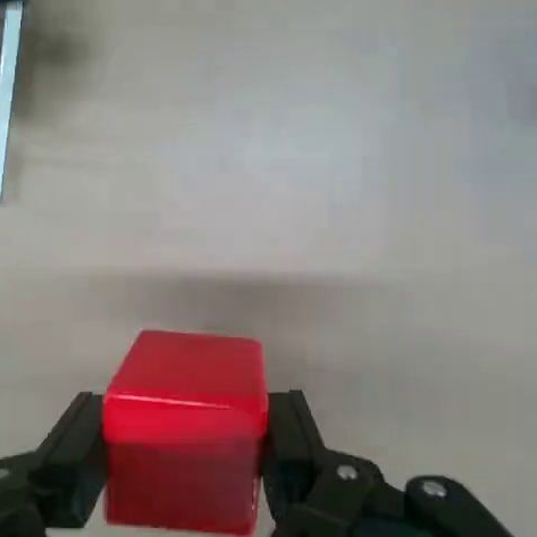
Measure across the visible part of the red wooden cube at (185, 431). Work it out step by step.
Real span ≈ 4.4 cm
Endpoints: (102, 423), (263, 439)
Span in the image = sqrt((263 - 102)^2 + (439 - 423)^2) = 162 px
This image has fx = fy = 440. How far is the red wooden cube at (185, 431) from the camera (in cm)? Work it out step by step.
Depth = focal length * real span / span in the image = 440 * 4.4 / 162 = 12.0 cm
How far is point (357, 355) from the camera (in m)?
0.274
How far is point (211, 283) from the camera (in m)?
0.276
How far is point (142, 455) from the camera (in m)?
0.121
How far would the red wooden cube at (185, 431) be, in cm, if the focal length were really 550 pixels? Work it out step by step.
Depth = focal length * real span / span in the image = 550 * 4.4 / 162 = 14.9 cm
